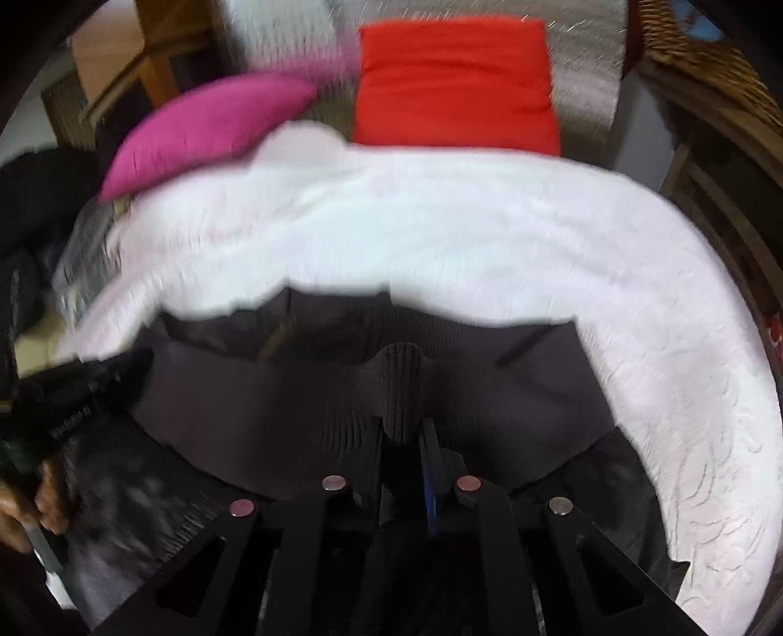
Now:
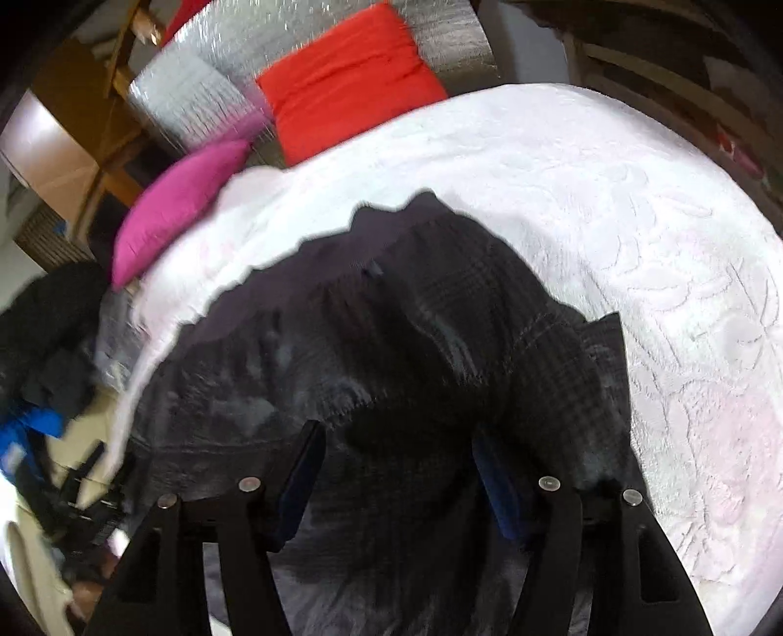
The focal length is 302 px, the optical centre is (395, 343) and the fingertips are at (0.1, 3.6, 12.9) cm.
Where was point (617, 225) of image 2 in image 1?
[708, 453]
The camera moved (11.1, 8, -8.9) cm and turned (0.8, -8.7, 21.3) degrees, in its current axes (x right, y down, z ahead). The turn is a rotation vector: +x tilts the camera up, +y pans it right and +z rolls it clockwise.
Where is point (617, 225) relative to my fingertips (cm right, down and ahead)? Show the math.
In image 1: (708, 453)
Lens distortion: too large to triangulate
Depth ≈ 17.5 cm
Right of the camera ≈ 17.4 cm
Down from the camera ≈ -9.2 cm
From the fingertips = (right, down, depth) − fingertips = (17.4, -9.2, 17.5) − (0.1, 3.6, 12.9) = (17.3, -12.8, 4.6) cm
Between the fingers? no
